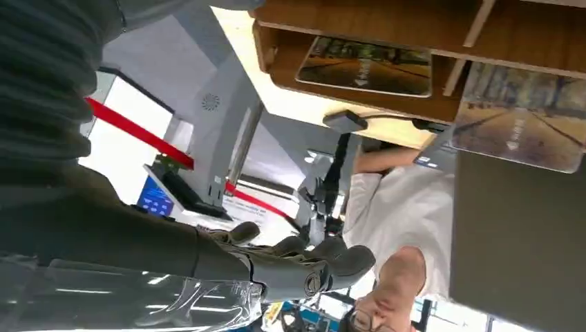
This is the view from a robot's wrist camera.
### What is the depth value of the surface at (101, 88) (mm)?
Around 2940 mm.

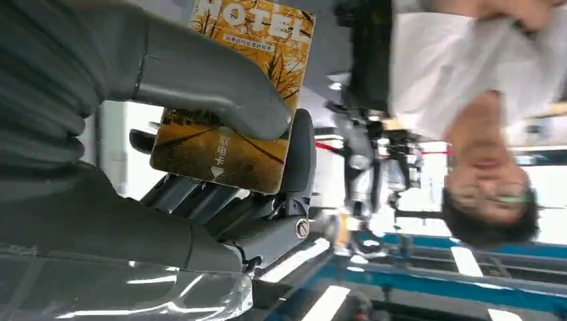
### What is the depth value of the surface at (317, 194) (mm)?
Around 7604 mm.

